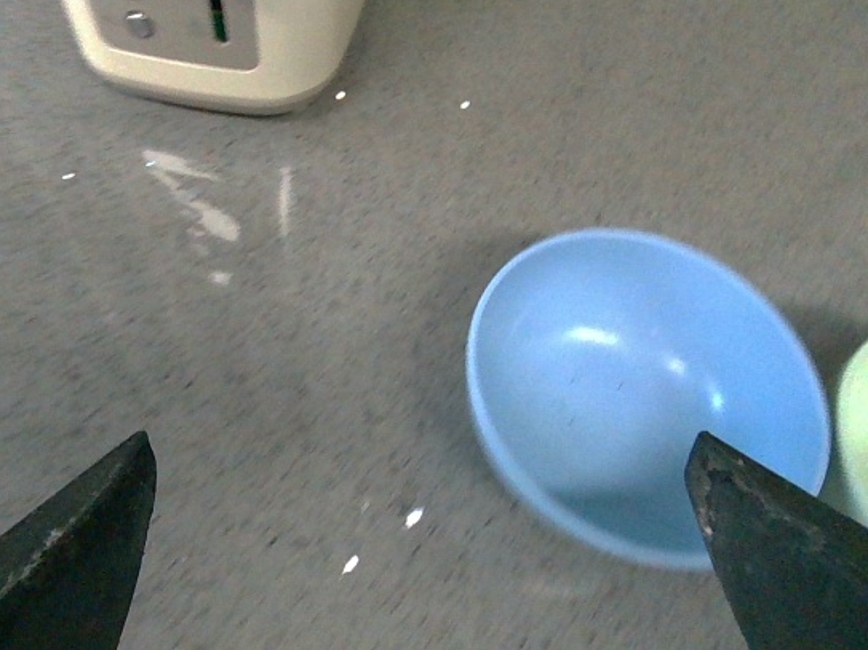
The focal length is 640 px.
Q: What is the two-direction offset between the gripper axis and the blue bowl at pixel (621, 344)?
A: Right 114mm; down 87mm.
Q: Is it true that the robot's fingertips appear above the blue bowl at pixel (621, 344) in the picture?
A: No.
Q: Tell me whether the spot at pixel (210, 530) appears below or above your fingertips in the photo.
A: Below.
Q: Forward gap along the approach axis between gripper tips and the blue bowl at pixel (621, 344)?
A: Approx. 172mm.
